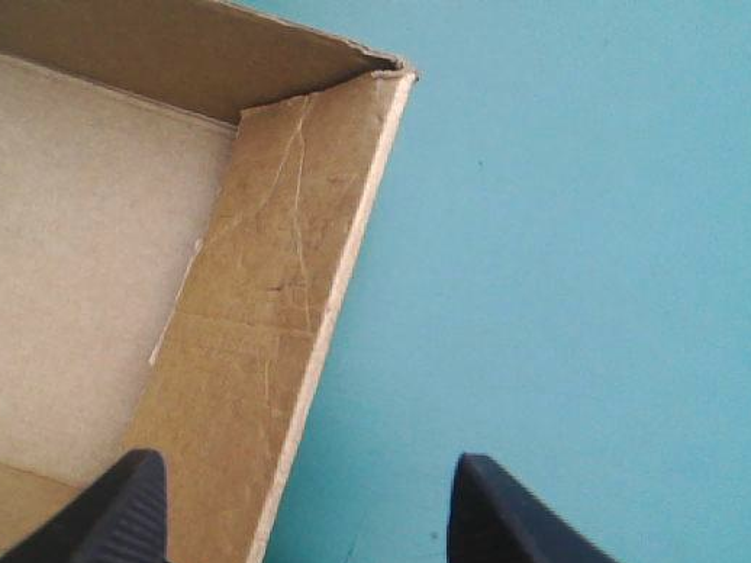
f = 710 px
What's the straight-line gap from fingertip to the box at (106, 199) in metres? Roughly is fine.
0.22
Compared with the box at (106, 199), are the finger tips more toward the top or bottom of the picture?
bottom
